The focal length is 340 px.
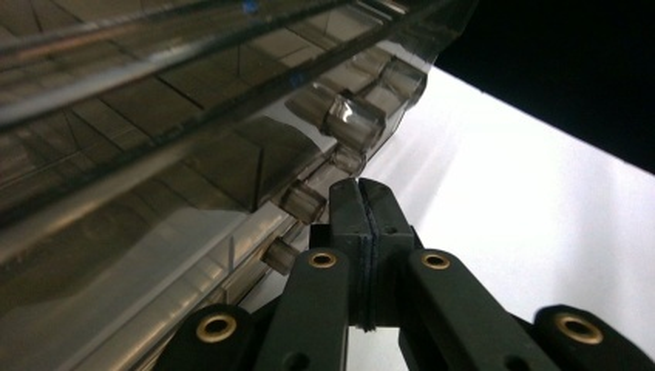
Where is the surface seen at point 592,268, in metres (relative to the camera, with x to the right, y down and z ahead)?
(0.146, 0.045, 0.183)

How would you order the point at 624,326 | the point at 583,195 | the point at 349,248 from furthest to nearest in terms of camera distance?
the point at 583,195 > the point at 624,326 > the point at 349,248

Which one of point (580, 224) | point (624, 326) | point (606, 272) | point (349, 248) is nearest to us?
point (349, 248)

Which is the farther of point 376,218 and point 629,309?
point 629,309

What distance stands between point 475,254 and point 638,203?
159 mm

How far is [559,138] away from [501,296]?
0.176m

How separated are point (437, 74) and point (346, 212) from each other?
0.251m

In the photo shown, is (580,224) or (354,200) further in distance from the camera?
(580,224)

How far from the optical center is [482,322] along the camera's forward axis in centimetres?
4.4

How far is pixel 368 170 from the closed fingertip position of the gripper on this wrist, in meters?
0.078

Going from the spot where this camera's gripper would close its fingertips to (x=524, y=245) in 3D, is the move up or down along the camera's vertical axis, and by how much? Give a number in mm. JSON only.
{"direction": "down", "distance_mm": 25}

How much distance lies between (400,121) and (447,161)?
0.042 metres

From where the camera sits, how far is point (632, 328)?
0.163m

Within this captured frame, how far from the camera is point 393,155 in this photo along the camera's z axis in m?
0.203

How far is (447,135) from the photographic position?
231mm

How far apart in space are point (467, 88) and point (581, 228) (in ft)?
0.457

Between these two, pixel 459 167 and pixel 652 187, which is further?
pixel 652 187

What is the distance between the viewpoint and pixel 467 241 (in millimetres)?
173

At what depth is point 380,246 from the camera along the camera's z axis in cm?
6.4

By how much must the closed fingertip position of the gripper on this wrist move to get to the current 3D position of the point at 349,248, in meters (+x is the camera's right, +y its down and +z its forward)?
(-0.005, 0.004, -0.049)

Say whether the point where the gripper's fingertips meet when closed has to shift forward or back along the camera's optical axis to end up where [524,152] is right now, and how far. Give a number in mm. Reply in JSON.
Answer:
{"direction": "forward", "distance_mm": 127}

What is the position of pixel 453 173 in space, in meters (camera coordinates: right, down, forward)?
(0.077, -0.007, 0.206)

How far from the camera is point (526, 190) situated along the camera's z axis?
0.212 metres

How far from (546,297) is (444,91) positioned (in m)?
0.170

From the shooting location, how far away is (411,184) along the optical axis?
19.0 cm

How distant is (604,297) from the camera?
0.171m

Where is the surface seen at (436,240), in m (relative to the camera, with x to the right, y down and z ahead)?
(0.055, 0.027, 0.168)
